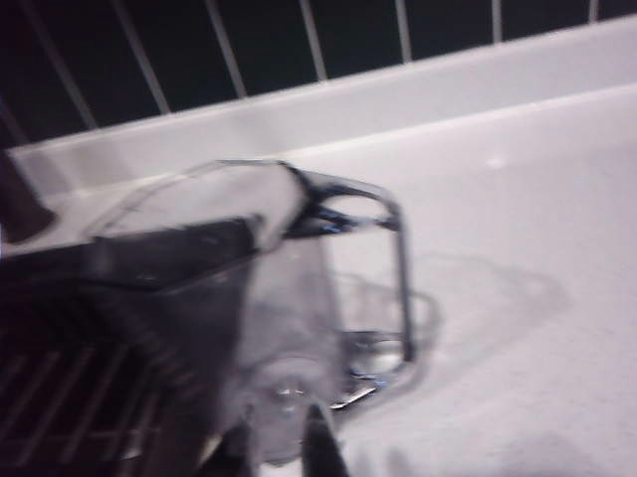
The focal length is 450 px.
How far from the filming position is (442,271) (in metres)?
0.258

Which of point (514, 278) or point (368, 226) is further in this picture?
point (368, 226)

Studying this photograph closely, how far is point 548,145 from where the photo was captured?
350 mm

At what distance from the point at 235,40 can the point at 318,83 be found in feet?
0.265

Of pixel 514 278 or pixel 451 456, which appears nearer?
pixel 451 456

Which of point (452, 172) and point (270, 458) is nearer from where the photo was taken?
point (270, 458)

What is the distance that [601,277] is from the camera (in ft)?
0.749

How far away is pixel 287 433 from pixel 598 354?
13.5 cm

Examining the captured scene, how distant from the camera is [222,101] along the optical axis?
16.94 inches

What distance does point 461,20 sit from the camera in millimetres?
383

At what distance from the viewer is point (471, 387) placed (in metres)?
0.195

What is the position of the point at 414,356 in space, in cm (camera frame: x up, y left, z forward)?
(-5.6, -4.3, 21.4)

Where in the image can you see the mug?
[328, 297]

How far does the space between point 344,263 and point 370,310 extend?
0.046 meters

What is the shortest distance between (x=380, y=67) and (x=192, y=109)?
18.2 cm

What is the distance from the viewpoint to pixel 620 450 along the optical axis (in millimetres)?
160

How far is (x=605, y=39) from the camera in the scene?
378mm

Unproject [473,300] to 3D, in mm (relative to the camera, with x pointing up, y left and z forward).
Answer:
(-33, -77, 235)
